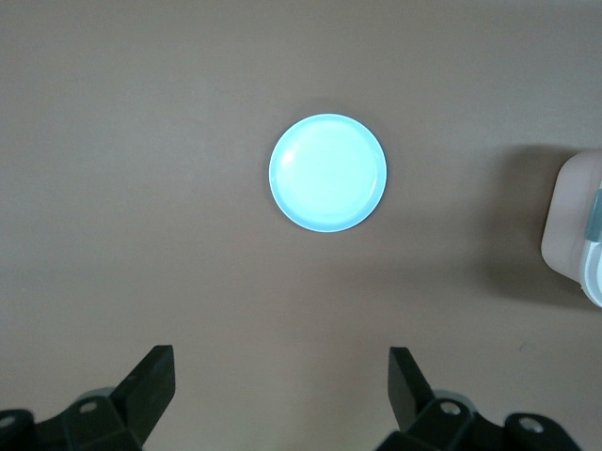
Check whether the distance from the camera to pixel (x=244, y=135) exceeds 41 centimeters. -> yes
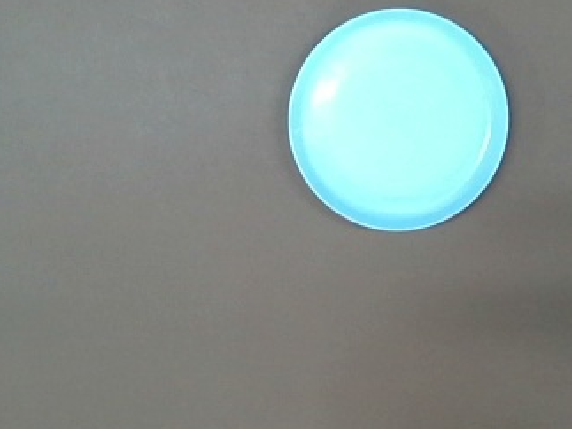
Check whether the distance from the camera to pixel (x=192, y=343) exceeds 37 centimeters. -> yes
